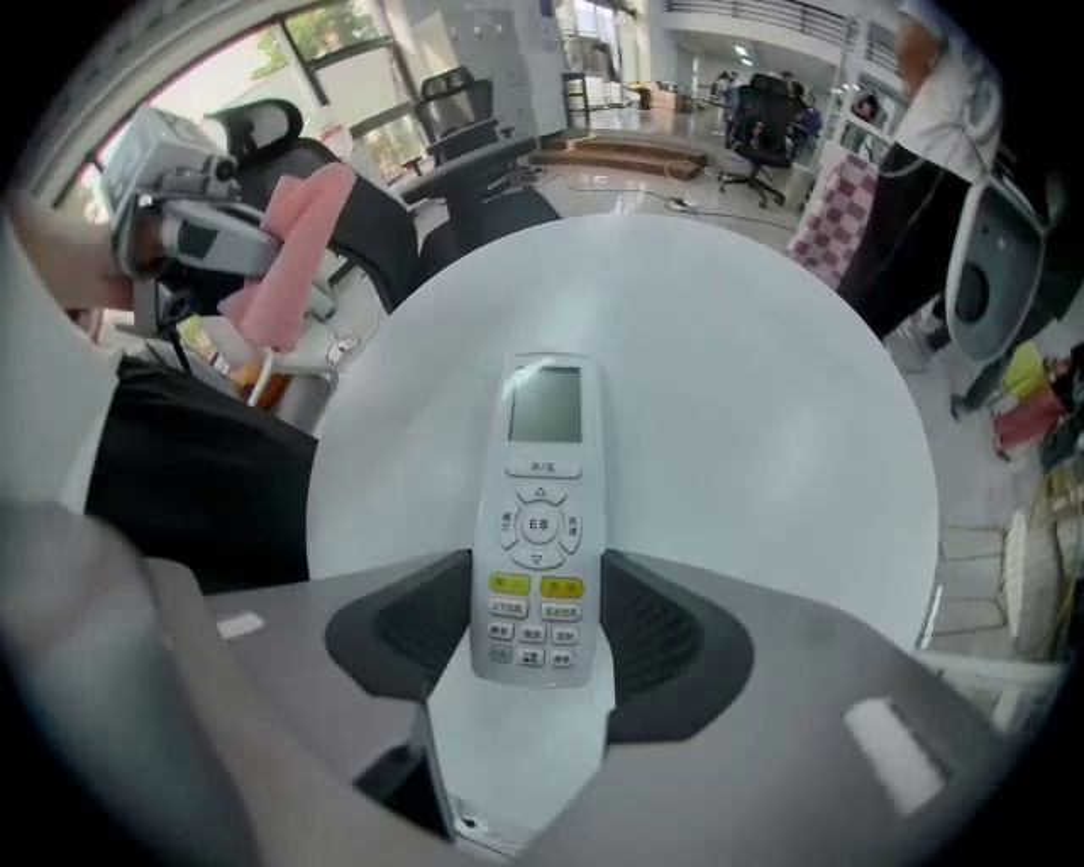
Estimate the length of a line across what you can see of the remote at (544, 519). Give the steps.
Actual size ~ 4.9 cm
Endpoints: (478, 517), (603, 522)
Size in pixels = sqrt((603 - 478)**2 + (522 - 517)**2) = 125 px
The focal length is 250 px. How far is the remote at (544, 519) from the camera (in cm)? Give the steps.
Distance = focal length * actual size / size in pixels = 250 * 4.9 / 125 = 9.8 cm
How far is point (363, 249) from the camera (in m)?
0.445
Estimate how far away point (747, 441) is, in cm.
11.6
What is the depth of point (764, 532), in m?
0.098
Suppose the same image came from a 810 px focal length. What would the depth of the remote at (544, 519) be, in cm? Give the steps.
Distance = focal length * actual size / size in pixels = 810 * 4.9 / 125 = 31.8 cm
